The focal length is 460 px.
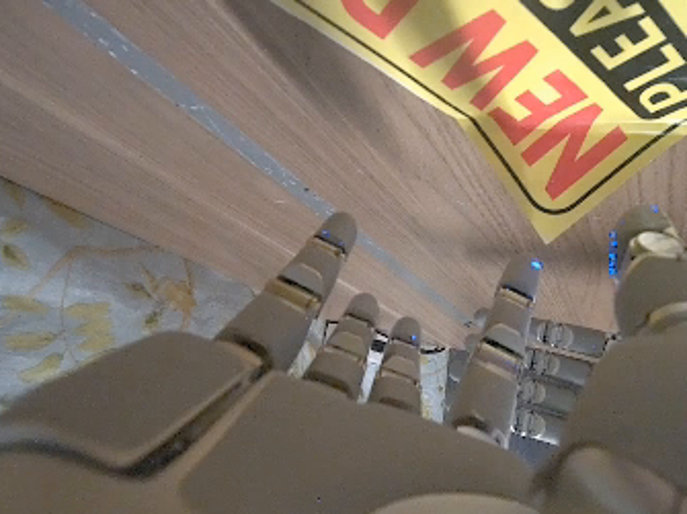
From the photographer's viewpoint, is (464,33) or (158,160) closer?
(464,33)

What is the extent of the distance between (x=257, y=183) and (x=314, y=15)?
160mm

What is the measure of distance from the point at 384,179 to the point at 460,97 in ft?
0.293

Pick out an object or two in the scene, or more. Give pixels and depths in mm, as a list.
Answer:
- sticker (587, 41): 150 mm

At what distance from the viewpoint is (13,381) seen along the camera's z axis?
1.313 ft

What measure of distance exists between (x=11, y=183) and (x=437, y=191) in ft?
1.176

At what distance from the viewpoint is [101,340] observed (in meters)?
0.451

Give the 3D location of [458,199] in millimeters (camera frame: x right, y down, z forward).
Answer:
(72, -32, 277)

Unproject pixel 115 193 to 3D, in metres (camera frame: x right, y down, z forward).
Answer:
(-0.174, -0.044, 0.408)

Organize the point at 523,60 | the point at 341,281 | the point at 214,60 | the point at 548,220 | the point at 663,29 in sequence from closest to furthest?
the point at 663,29
the point at 523,60
the point at 548,220
the point at 214,60
the point at 341,281

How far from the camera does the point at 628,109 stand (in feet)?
0.561

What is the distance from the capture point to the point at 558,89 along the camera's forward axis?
0.173 metres

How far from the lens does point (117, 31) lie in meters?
0.217

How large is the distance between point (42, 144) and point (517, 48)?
31.5cm

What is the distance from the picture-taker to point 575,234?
278 mm

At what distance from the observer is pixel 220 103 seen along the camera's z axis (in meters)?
0.248

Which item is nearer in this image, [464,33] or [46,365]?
[464,33]

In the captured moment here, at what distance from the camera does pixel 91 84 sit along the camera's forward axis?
0.263 metres
